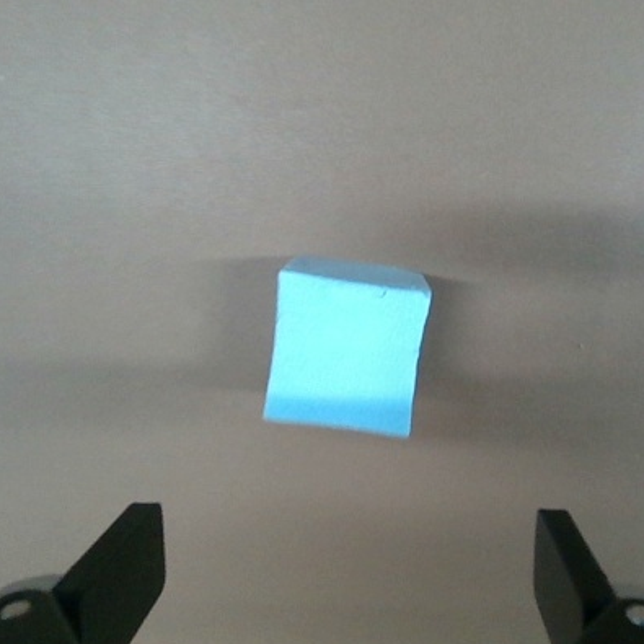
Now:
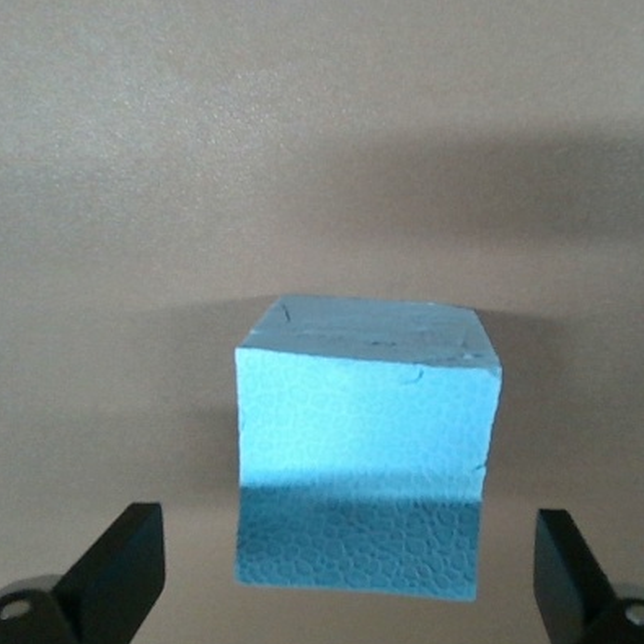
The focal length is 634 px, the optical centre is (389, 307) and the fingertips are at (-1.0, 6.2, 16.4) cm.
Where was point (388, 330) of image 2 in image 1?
[367, 274]
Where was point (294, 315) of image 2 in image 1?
[309, 264]
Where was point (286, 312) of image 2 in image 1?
[303, 263]
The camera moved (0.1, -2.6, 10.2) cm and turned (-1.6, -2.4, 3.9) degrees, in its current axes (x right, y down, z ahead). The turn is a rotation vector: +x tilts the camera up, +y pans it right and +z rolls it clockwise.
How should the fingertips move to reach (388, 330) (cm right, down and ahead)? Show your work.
In image 1: (367, 274)
Lens distortion: small
Corrected for the turn = (367, 274) rotated by (1.6, 2.4, -3.9) degrees = (391, 257)
Disparity in y = 257 - 330 = -73 px
Pixels from centre = 257 - 307 = -50 px
Depth = (focal length * move down - pixels from centre * move ahead) / disparity = (634 * (-2.6) - (-50) * 10.2) / (-73) = (-1648.4 - (-510)) / (-73) = -1138.4 / (-73) = 15.6 cm
Right of the camera = (x - centre x) * depth / focal length = (388 - 389) * 15.6 / 634 = 0.0 cm
Down from the camera = (y - centre y) * depth / focal length = (330 - 307) * 15.6 / 634 = 0.6 cm
From the fingertips = (right, down, depth) - fingertips = (0.0, 0.6, 15.6) - (-1.0, 6.2, 16.4) = (1.0, -5.6, -0.8) cm
Would closing now pinch that exact spot? no
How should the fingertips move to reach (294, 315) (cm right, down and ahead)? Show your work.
In image 1: (309, 264)
Lens distortion: small
Corrected for the turn = (309, 264) rotated by (1.6, 2.4, -3.9) degrees = (332, 251)
Disparity in y = 251 - 315 = -64 px
Pixels from centre = 251 - 307 = -56 px
Depth = (focal length * move down - pixels from centre * move ahead) / disparity = (634 * (-2.6) - (-56) * 10.2) / (-64) = (-1648.4 - (-571.2)) / (-64) = -1077.2 / (-64) = 16.8 cm
Right of the camera = (x - centre x) * depth / focal length = (294 - 389) * 16.8 / 634 = -2.5 cm
Down from the camera = (y - centre y) * depth / focal length = (315 - 307) * 16.8 / 634 = 0.2 cm
From the fingertips = (right, down, depth) - fingertips = (-2.5, 0.2, 16.8) - (-1.0, 6.2, 16.4) = (-1.5, -6.0, 0.4) cm
Would closing now pinch that exact spot? no
